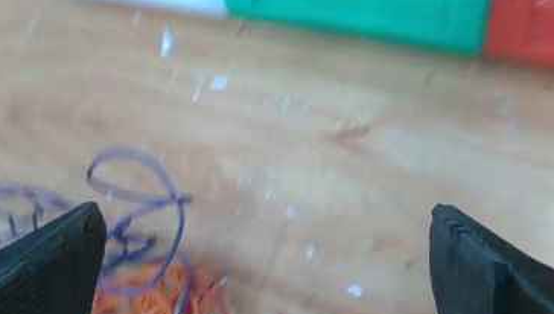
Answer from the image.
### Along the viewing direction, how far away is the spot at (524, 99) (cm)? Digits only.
28.7

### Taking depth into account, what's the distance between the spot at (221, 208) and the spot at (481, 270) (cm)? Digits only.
21.4

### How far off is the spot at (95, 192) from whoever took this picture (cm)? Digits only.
33.6

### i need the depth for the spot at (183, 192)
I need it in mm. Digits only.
321

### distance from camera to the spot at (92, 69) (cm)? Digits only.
36.4

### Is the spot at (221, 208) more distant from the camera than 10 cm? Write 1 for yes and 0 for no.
1

